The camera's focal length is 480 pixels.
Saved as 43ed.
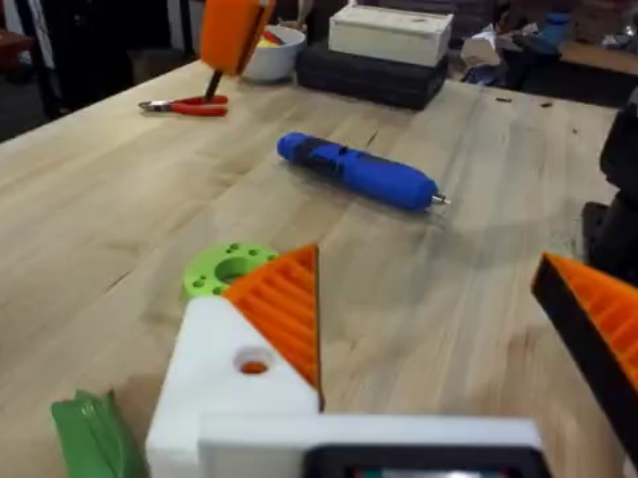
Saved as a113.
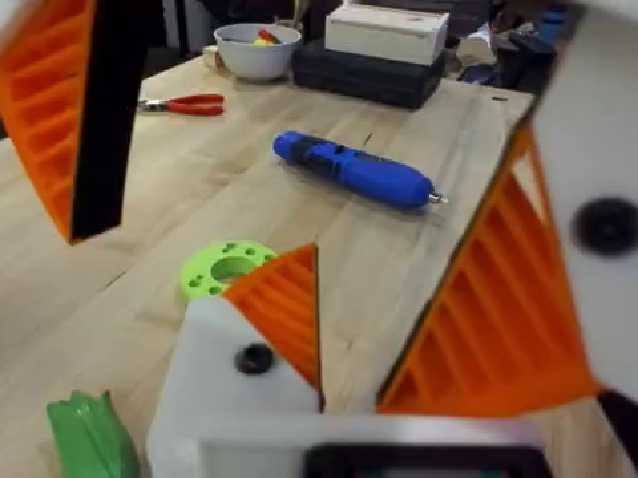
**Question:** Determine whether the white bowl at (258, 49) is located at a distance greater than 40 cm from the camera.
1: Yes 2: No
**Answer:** 1: Yes

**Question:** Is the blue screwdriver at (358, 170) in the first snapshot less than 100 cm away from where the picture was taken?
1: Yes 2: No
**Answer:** 1: Yes

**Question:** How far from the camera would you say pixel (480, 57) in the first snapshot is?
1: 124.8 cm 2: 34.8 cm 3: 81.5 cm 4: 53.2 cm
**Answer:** 1: 124.8 cm

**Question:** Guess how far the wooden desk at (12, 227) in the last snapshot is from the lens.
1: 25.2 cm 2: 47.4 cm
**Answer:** 2: 47.4 cm

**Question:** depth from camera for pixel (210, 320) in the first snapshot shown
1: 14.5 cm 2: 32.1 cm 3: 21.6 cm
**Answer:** 1: 14.5 cm

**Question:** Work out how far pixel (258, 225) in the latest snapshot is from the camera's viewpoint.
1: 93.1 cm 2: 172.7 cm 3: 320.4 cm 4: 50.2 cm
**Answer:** 4: 50.2 cm

